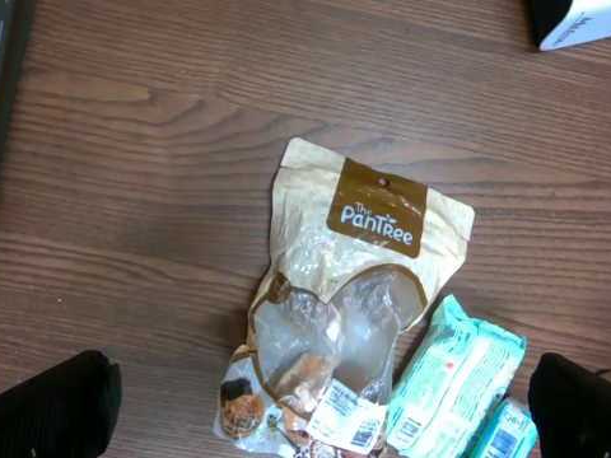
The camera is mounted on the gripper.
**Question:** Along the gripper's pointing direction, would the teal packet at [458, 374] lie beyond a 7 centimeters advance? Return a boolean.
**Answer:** True

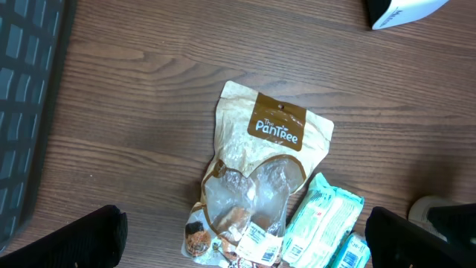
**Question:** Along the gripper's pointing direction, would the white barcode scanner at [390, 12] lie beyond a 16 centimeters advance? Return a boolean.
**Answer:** True

